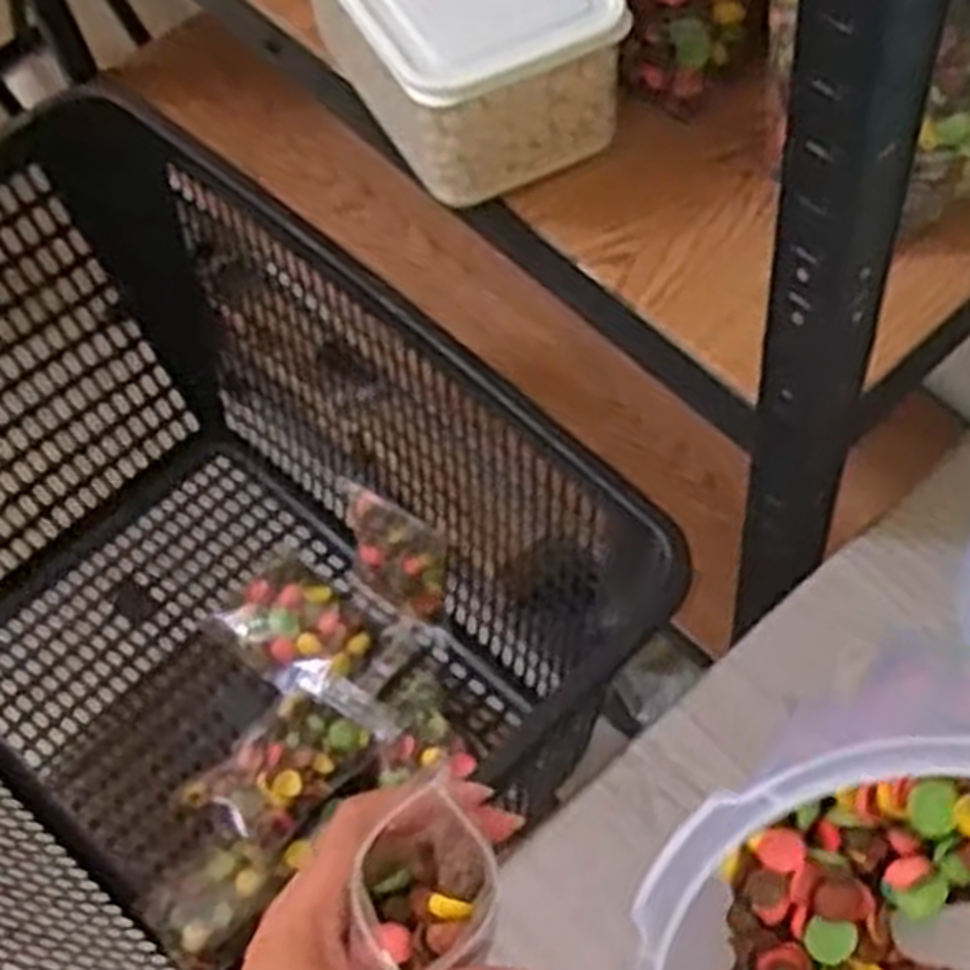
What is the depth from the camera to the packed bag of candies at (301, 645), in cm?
101.8
